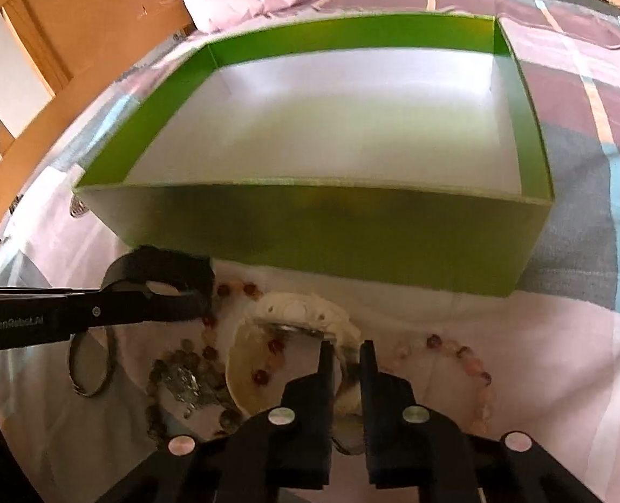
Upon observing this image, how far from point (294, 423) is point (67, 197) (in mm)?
423

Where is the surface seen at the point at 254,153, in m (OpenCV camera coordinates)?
(-0.046, -0.079, 0.260)

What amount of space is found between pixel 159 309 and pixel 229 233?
5.6cm

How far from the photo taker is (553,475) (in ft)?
0.141

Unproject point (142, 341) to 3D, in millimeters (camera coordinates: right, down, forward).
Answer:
(-111, 57, 193)

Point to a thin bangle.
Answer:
(92, 363)

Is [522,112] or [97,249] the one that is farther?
[97,249]

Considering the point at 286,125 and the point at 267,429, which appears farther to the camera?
the point at 286,125

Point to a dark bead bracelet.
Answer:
[181,379]

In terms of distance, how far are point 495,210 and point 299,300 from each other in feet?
0.267

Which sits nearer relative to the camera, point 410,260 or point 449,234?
point 449,234

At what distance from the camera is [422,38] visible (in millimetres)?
221

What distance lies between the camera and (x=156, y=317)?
16.7cm

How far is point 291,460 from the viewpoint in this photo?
62 millimetres

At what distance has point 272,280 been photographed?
18.9cm

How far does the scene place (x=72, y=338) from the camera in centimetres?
21.6

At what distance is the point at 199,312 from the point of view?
0.175 metres

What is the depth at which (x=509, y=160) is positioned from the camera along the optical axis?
0.555 feet

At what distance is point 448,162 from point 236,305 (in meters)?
0.162
